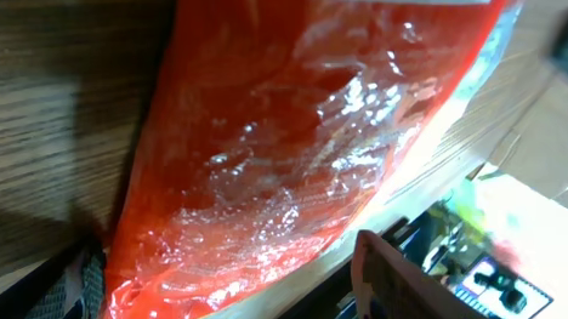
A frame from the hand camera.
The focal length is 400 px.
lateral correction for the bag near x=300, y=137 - right
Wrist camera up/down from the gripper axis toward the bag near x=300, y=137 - up
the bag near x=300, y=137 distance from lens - 8.1 centimetres
